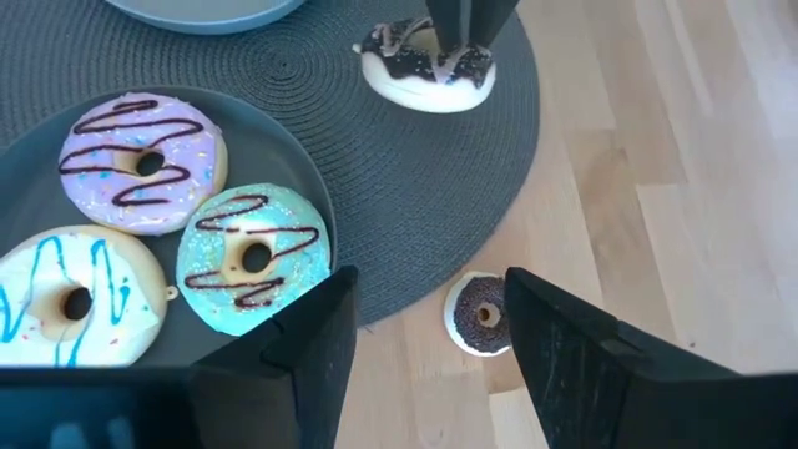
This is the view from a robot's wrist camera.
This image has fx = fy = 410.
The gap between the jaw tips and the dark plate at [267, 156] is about 7.1 in.
